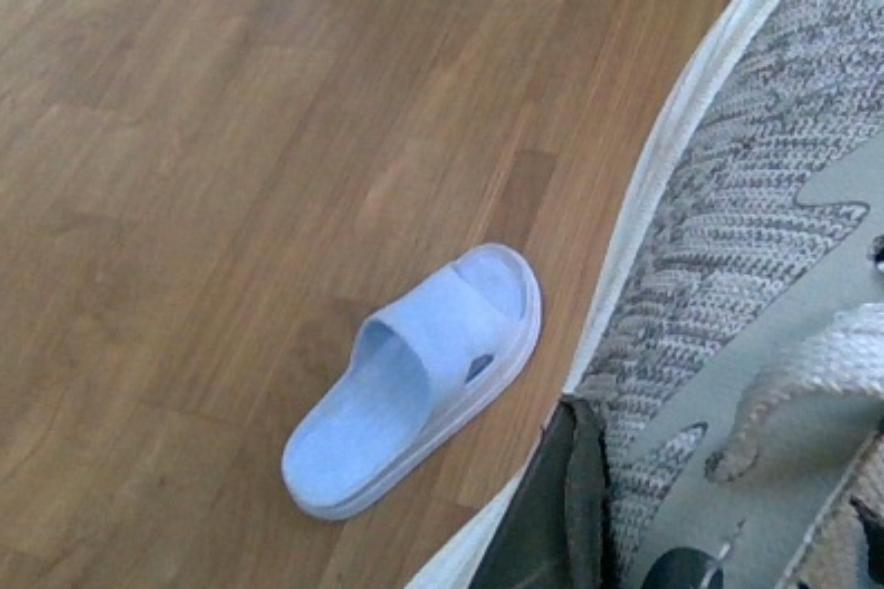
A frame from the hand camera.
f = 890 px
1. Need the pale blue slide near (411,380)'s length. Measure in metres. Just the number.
0.226
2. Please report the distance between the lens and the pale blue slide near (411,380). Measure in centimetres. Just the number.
62.1
